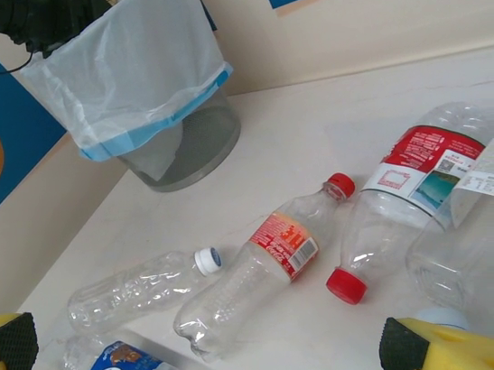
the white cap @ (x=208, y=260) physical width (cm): 2.9
